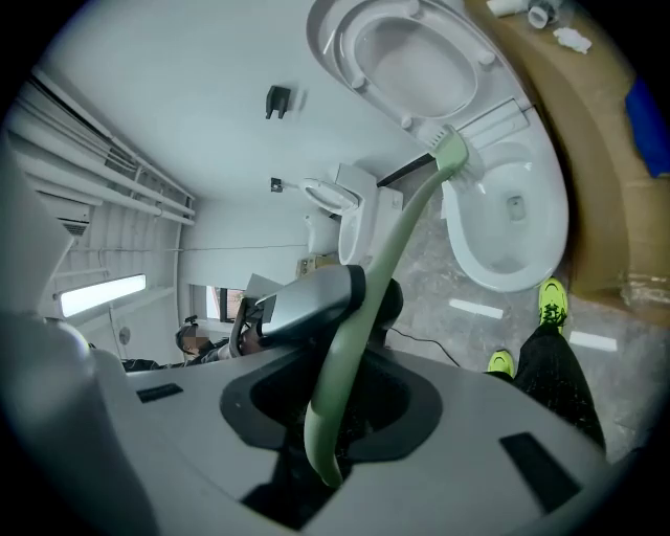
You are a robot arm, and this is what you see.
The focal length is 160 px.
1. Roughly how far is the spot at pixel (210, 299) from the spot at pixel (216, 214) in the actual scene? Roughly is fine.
1.9 m
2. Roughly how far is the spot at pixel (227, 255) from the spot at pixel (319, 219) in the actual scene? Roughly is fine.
2.0 m
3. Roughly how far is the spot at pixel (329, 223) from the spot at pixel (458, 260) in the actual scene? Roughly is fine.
2.2 m
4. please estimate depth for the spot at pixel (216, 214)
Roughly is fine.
2.6 m
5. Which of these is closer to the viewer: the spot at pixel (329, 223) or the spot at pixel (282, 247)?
the spot at pixel (329, 223)
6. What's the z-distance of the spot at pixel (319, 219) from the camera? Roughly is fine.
2.5 m
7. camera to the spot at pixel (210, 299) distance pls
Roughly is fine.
3.0 m
